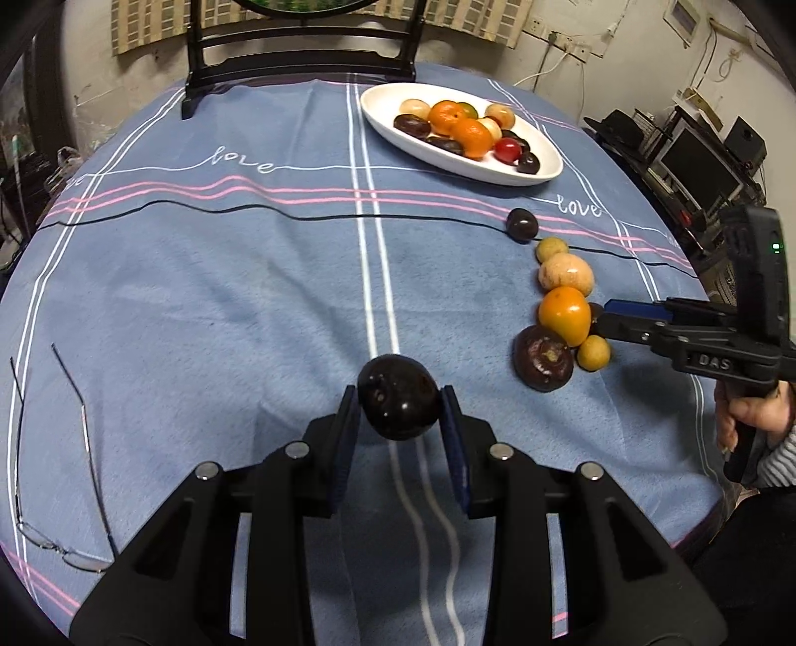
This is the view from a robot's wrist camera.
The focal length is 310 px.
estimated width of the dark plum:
1.2 inches.
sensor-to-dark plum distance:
4.2 inches.
